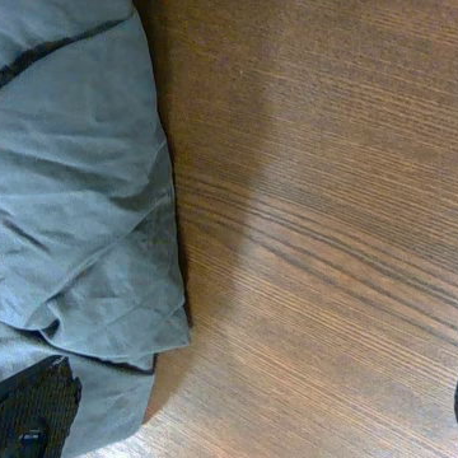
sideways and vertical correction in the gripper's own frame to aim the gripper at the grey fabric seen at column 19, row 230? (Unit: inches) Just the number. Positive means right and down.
-5.3, 0.9

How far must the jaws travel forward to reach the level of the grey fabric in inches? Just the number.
5.1

